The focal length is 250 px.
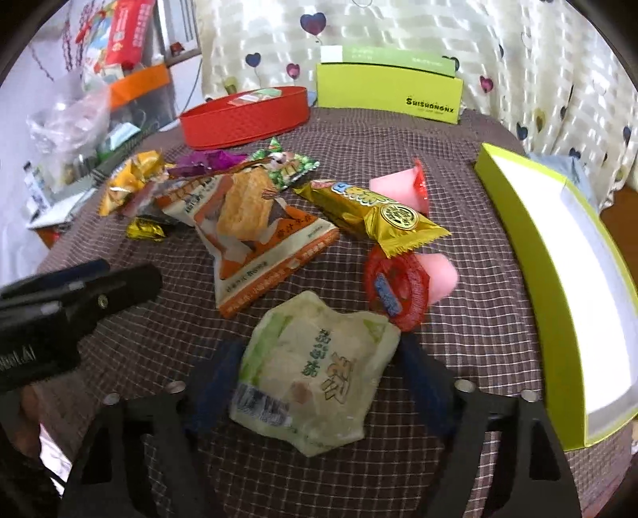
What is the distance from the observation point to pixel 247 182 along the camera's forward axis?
0.129 metres

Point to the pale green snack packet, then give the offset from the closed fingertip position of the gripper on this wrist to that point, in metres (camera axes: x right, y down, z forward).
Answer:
[315,375], offset (-0.002, 0.007, -0.035)

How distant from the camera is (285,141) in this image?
0.280m

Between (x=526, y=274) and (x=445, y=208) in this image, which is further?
(x=445, y=208)

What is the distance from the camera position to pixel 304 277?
14.9cm

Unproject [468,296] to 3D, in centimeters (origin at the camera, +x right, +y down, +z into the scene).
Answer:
(9.3, 1.6, 13.1)

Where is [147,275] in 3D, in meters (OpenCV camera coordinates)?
(-0.081, 0.002, 0.096)

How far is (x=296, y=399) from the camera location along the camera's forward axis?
0.089m

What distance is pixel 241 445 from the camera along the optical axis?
0.089 meters

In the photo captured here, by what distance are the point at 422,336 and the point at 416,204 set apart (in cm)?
9.1

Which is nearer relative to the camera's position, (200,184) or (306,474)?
(306,474)

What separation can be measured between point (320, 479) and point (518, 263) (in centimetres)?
18.9

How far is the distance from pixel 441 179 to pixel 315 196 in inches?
5.17

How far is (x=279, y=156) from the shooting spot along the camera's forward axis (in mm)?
191

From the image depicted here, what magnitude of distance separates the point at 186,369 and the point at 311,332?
0.249 feet

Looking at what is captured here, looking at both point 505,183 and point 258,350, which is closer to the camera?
point 258,350

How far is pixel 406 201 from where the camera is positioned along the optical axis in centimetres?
16.0

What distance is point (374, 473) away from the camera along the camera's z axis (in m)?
0.078
